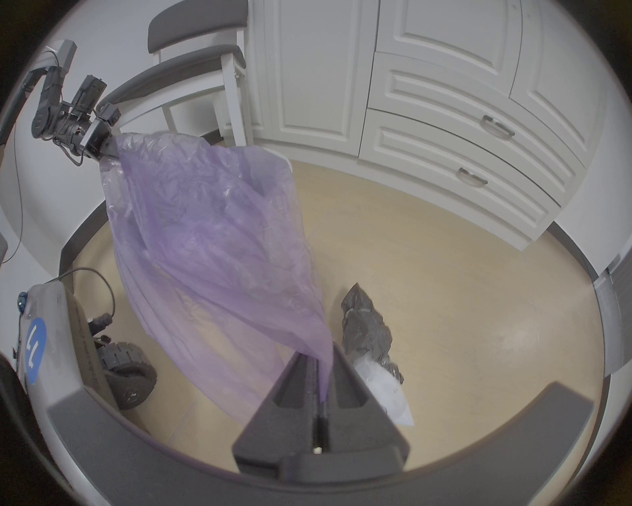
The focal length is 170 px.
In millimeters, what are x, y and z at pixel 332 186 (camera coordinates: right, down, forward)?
(63, -243, 596)

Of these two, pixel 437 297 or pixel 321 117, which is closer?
pixel 437 297

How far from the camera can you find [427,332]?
29.4 centimetres

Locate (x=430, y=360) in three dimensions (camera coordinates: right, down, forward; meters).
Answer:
(0.223, 0.207, 0.260)

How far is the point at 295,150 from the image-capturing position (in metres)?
0.689

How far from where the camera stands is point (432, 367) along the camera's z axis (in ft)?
0.826

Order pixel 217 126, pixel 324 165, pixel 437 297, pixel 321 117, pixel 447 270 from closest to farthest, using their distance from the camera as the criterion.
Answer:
pixel 437 297
pixel 447 270
pixel 321 117
pixel 324 165
pixel 217 126

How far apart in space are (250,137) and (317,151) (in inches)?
12.22

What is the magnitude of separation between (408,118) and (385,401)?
26.35 inches

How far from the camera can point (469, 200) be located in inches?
18.06

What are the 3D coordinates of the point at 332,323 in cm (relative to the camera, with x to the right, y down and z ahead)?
(3.3, 13.3, 30.9)

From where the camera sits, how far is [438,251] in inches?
16.72

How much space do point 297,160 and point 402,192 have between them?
48.0 cm

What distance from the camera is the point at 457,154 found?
1.270 ft

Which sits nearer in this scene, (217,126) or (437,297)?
(437,297)

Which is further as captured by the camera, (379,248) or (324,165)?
(324,165)

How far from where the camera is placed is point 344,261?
1.299ft

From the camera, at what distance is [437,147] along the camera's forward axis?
0.410m

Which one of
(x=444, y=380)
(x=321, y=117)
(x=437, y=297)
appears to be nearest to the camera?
(x=444, y=380)

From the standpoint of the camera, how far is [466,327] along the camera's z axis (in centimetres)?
29.2

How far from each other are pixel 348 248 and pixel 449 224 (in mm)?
404

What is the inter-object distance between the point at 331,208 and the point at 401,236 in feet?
0.738

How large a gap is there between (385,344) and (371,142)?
0.597 metres
